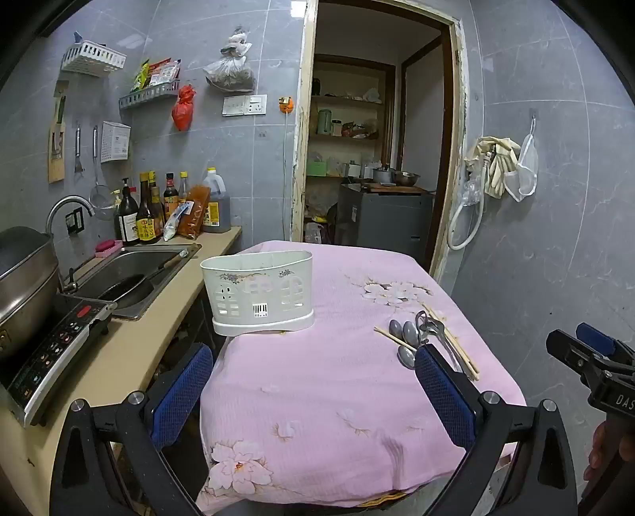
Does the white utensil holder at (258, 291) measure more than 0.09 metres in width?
Yes
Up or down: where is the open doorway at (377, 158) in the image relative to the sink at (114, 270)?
up
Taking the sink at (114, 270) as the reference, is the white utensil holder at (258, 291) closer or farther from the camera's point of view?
closer
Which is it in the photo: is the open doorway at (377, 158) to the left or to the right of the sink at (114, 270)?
right
